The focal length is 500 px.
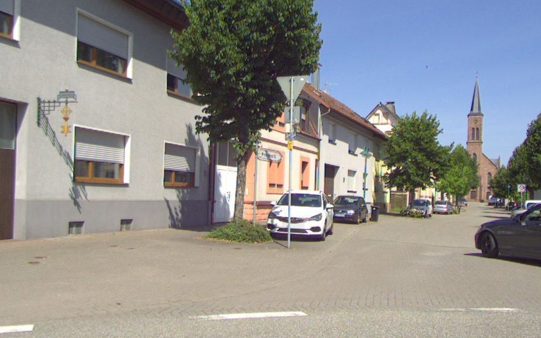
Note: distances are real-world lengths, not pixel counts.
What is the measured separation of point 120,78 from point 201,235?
204 inches

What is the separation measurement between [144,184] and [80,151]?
2.75 meters

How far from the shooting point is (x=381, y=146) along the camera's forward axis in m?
50.1

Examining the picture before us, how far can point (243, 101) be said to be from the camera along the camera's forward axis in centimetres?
1414

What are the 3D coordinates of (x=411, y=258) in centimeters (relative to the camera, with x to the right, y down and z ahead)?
(316, 195, 1142)

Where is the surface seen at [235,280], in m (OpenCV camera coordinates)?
(-0.57, 1.72, 8.00)

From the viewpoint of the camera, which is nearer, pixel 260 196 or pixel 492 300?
pixel 492 300

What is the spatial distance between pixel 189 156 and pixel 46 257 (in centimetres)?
986

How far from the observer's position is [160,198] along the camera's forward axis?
661 inches

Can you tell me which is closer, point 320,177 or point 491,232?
point 491,232

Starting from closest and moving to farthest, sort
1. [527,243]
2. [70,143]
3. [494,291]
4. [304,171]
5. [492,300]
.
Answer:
1. [492,300]
2. [494,291]
3. [527,243]
4. [70,143]
5. [304,171]

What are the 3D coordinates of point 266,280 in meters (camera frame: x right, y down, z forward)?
(-0.06, 1.76, 8.23)

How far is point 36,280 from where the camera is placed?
717 centimetres

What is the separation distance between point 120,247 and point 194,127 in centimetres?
563

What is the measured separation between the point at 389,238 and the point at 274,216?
13.9 feet

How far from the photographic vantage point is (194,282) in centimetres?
770

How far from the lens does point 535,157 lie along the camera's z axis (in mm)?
44549

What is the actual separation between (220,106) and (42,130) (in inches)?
192

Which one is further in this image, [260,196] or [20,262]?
[260,196]

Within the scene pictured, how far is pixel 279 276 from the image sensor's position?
857cm

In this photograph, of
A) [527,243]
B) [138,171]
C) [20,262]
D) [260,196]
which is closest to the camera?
[20,262]

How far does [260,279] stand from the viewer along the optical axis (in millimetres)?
8120

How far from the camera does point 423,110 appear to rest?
4393cm
